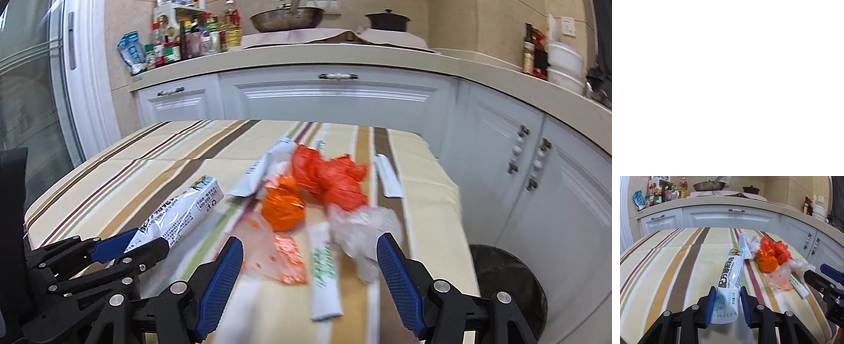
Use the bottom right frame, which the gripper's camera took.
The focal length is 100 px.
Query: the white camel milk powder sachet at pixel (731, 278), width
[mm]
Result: 28 millimeters
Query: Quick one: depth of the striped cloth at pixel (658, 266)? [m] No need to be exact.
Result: 0.19 meters
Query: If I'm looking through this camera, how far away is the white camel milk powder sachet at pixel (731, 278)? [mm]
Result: 122 millimeters
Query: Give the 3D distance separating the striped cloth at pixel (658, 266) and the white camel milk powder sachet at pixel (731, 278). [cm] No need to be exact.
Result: 19 centimeters
